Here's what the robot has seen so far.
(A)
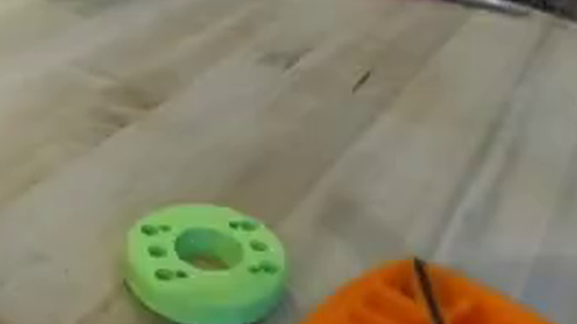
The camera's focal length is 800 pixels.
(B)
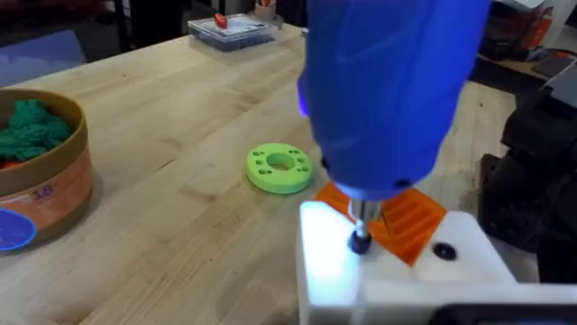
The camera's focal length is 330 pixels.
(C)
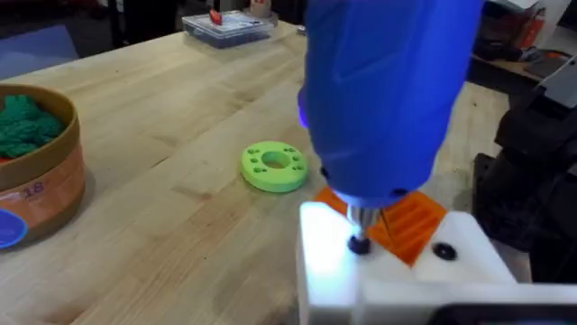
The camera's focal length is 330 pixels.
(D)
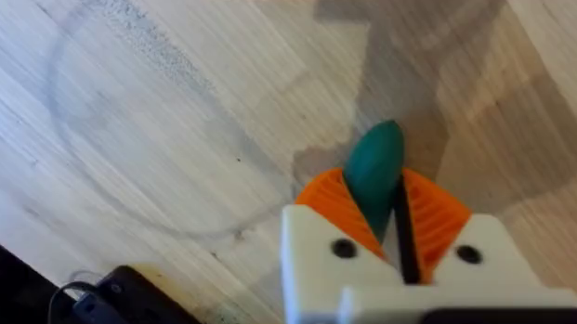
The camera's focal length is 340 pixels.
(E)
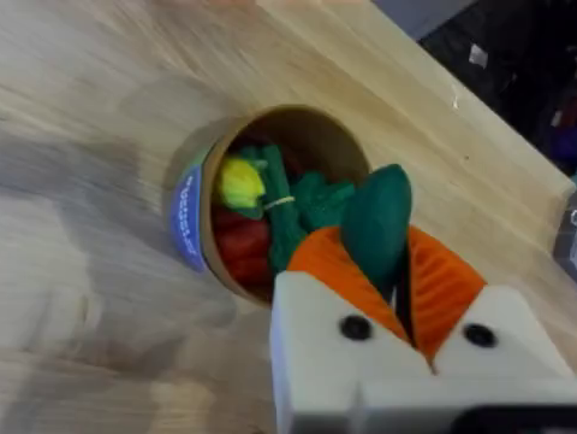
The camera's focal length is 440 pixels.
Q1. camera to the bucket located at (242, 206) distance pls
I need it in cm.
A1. 25.7 centimeters

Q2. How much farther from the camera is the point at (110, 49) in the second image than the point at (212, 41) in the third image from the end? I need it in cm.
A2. 194.9 centimeters

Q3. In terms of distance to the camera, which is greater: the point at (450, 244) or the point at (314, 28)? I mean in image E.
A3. The point at (450, 244)

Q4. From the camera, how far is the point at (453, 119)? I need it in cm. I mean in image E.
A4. 54.7 centimeters

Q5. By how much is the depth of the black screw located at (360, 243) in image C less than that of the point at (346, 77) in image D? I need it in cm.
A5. 8.0 centimeters

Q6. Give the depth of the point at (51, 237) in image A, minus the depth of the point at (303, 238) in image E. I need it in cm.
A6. 14.5 centimeters

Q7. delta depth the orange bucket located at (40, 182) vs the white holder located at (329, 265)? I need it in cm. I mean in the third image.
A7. 17.3 centimeters

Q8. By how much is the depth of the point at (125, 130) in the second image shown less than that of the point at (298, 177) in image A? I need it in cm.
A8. 8.5 centimeters

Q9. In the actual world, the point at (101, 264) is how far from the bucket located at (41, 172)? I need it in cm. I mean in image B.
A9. 9.8 centimeters

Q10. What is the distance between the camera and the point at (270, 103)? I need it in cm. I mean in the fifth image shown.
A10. 39.7 centimeters

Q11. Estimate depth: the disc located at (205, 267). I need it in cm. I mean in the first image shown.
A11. 44.2 centimeters

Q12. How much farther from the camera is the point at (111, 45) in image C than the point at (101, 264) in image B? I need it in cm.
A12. 236.9 centimeters

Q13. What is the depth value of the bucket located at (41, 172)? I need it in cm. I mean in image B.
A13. 26.2 centimeters

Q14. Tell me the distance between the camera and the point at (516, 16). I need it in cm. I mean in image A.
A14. 93.9 centimeters

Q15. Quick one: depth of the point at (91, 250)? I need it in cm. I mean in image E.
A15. 30.5 centimeters

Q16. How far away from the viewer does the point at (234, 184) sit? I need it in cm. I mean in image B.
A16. 41.5 centimeters

